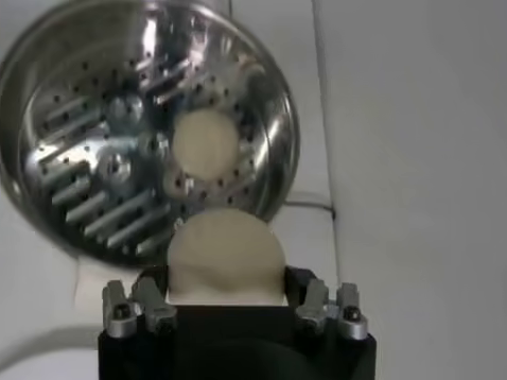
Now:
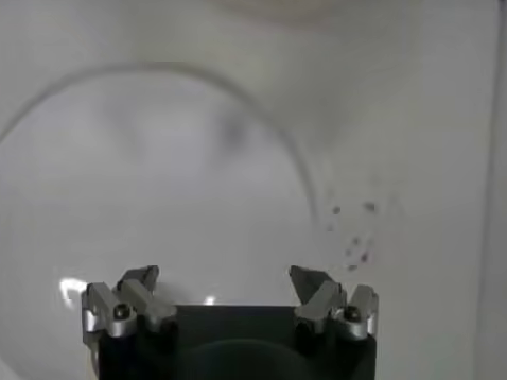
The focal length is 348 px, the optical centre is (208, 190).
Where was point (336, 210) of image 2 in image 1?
out of view
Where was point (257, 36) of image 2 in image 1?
hidden
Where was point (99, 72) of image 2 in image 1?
[18, 351]
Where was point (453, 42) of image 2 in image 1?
[301, 266]
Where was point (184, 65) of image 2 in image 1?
[87, 331]
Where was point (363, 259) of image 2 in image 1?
out of view
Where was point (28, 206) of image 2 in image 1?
out of view
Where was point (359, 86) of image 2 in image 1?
hidden
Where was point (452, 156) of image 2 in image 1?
hidden
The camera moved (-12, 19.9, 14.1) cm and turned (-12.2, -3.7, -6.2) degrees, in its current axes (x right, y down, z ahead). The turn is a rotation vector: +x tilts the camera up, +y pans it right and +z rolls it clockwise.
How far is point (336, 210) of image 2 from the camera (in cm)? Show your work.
Same point in image 1: out of view, so can't triangulate
Depth by eye ≈ 38.1 cm
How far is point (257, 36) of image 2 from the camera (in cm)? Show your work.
Same point in image 1: hidden, so can't triangulate
Depth by eye ≈ 37.6 cm
